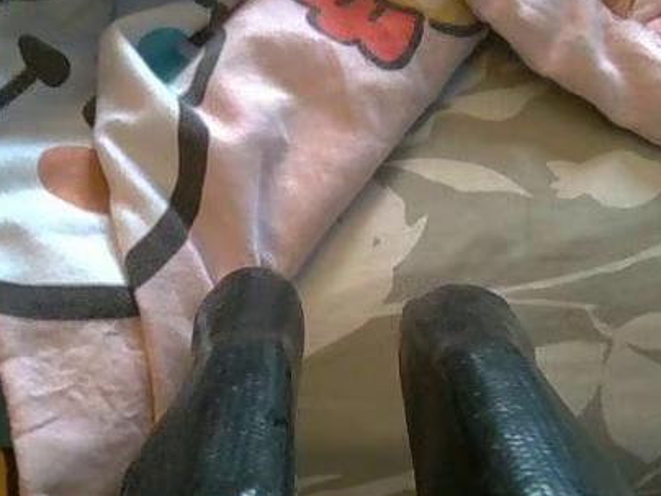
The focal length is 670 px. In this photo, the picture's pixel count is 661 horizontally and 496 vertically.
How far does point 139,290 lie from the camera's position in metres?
0.193

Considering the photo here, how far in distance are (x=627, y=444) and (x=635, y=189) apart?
92mm

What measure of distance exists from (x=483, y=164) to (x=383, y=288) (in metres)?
0.060

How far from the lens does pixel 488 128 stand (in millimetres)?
252

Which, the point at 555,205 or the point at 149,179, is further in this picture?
the point at 555,205

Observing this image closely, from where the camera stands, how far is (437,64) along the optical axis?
0.246 m

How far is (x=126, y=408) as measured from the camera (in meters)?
0.188

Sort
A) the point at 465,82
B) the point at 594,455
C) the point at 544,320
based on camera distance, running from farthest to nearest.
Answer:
the point at 465,82, the point at 544,320, the point at 594,455

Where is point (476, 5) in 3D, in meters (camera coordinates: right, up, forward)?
(0.052, 0.087, 0.242)

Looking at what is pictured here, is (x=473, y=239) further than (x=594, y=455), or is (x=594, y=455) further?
(x=473, y=239)

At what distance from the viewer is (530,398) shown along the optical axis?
0.065 metres

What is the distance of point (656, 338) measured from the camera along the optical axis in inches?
9.03

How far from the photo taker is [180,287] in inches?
7.82

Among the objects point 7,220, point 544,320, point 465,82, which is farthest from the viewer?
point 465,82

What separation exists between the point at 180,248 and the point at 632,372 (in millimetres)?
161

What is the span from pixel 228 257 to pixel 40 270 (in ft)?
0.184

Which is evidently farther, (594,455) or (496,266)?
(496,266)

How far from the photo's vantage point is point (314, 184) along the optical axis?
224mm

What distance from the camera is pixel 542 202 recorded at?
9.39 inches

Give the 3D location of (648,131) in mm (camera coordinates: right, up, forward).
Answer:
(111, 40, 236)

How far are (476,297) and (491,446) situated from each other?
0.105ft

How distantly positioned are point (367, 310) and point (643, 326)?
9.6cm

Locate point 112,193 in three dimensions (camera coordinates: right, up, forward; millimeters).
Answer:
(-69, 17, 204)
